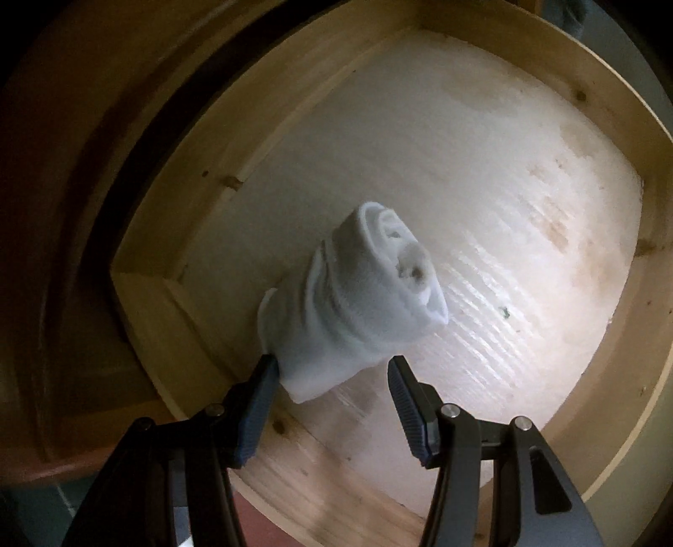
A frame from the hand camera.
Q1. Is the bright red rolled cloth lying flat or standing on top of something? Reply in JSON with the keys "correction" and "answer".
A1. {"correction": "The rolled cloth is white, not bright red.", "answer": "It is lying on the bottom of the drawer."}

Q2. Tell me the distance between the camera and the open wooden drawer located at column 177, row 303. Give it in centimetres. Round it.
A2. About 16 centimeters from the camera.

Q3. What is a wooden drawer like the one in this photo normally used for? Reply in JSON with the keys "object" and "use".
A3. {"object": "wooden drawer", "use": "storing things inside a piece of furniture"}

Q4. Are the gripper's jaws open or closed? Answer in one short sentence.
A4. The gripper's jaws are open.

